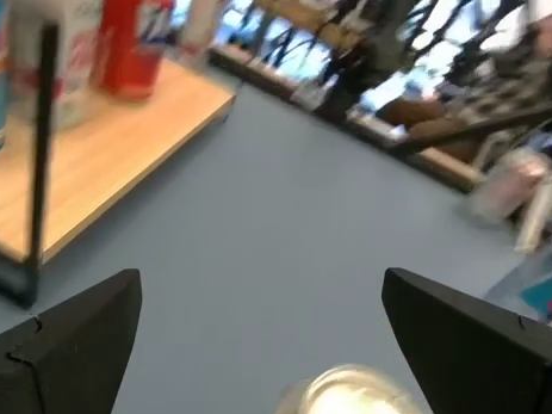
Q1. What vertical jog, in the gripper's own frame, puts the fingertips in line with the red can seen at (134, 30)?
A) up: 9.9 centimetres
B) down: 9.9 centimetres
A1. A

Q2. How much do the fingers need to go left or right to get in line with the red can seen at (134, 30)?
A) right: 10.0 centimetres
B) left: 10.0 centimetres
A2. B

Q3. Quick check: fingertips to the red can seen at (134, 30), along the approach axis, how far?
A) 31.0 centimetres
B) 64.0 centimetres
C) 15.0 centimetres
A3. A

